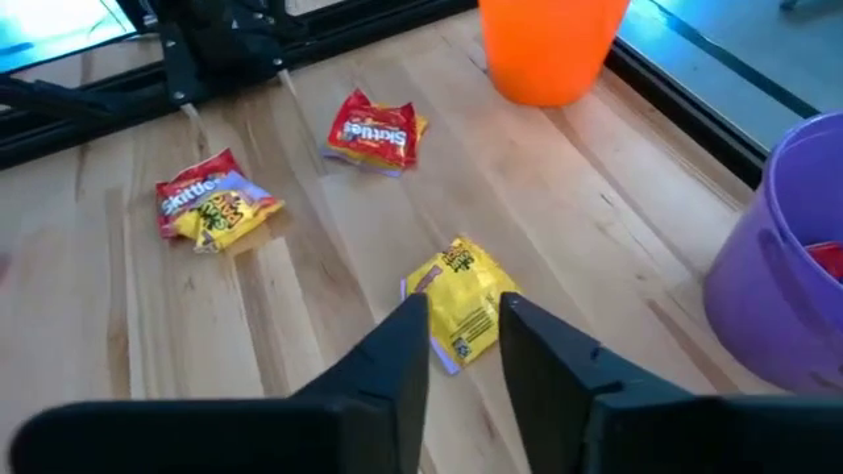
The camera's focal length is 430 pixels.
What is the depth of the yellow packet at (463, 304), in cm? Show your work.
Actual span ≈ 7.2 cm
Endpoints: (429, 259), (494, 343)
Apparent span = √((494 - 429)² + (343 - 259)²) = 106 px
Distance = focal length · actual span / apparent span = 430 · 7.2 / 106 = 29.2 cm
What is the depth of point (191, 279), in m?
0.34
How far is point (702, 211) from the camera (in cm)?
33.8
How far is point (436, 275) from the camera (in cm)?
30.1
